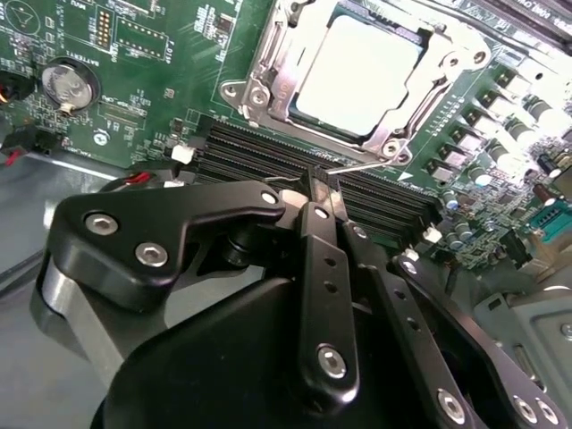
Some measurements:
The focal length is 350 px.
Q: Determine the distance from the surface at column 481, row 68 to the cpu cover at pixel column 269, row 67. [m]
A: 0.093m.
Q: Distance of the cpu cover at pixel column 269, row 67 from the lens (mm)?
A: 147mm.
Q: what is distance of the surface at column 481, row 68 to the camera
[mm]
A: 154mm.
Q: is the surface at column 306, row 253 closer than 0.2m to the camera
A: Yes.
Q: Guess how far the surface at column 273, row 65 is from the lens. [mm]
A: 146mm.
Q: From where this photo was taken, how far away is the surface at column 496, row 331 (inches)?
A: 8.0in.
